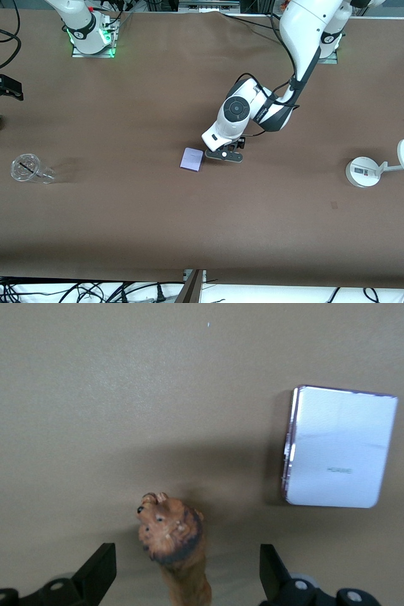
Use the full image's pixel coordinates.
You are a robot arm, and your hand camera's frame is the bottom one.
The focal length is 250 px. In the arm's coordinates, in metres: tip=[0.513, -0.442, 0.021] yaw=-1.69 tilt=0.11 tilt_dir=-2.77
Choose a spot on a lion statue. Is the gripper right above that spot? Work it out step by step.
Lion statue: at (174, 542)
Going straight down, the gripper lands at: (188, 549)
Gap right in the picture ≈ -0.006 m
Gap up in the picture ≈ 0.027 m
Picture right, in the arm's axes = (cos(yaw), sin(yaw)) = (cos(-1.69), sin(-1.69)) = (-0.119, -0.993)
Picture up, in the arm's axes = (-sin(yaw), cos(yaw)) = (0.993, -0.119)
Move = gap right · picture right + gap up · picture up = -0.006 · (-0.119, -0.993) + 0.027 · (0.993, -0.119) = (0.028, 0.003) m
New position = tip + move = (0.513, -0.442) + (0.028, 0.003) = (0.541, -0.439) m
Length of the move = √(0.028² + 0.003²) = 0.028 m
Lined up (within 0.02 m)? 0.028 ≥ 0.02, so no
